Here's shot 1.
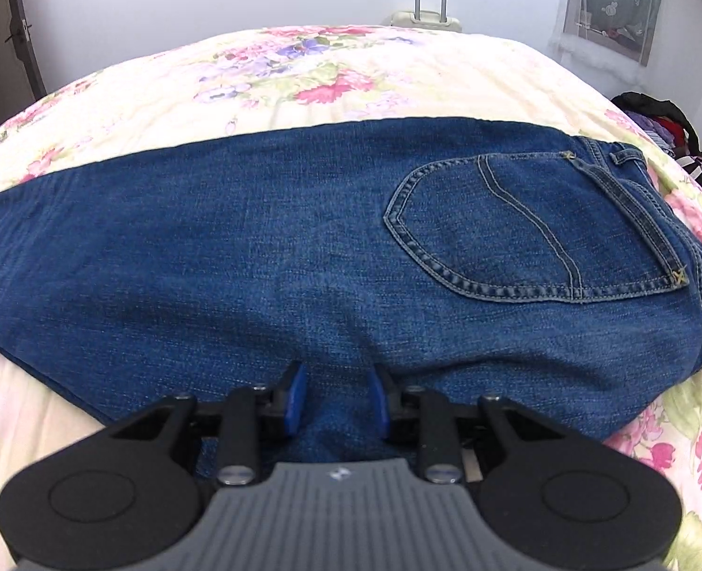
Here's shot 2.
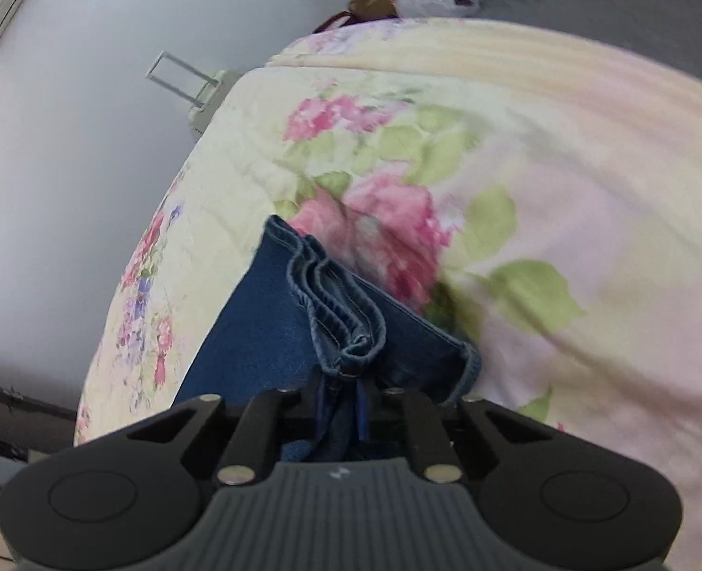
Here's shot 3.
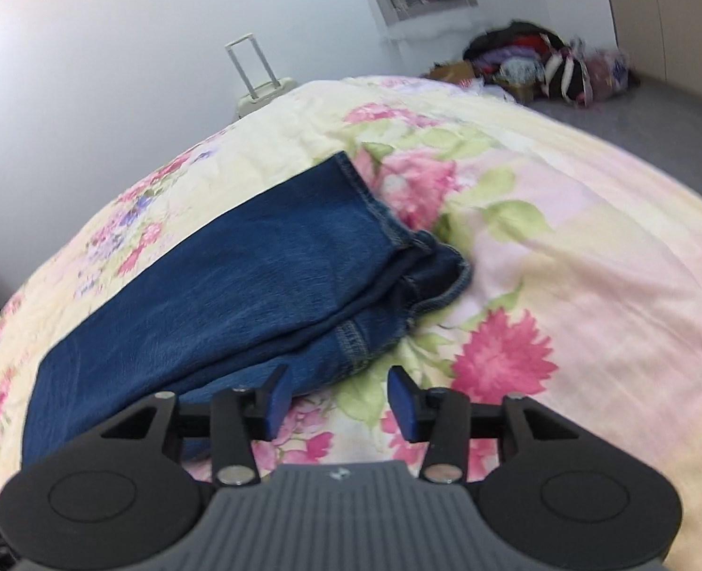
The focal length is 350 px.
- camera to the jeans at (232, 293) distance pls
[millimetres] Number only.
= 273
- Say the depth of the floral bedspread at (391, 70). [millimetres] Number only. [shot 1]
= 409
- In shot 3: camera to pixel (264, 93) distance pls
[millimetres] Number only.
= 1646
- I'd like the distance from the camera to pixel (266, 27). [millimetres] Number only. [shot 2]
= 1540
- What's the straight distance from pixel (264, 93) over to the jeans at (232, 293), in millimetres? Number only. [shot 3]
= 1756
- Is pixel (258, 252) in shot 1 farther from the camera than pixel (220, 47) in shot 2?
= No.
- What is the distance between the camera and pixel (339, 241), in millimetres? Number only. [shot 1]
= 191
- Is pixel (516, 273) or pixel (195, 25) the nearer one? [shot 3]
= pixel (516, 273)
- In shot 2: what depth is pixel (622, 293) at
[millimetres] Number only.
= 122
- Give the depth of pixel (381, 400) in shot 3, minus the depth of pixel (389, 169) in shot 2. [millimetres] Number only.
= -67
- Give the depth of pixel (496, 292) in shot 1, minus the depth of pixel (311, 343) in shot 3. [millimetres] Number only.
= -51
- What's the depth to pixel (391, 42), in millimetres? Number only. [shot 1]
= 538
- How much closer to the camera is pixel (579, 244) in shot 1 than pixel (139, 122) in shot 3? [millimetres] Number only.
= 1399
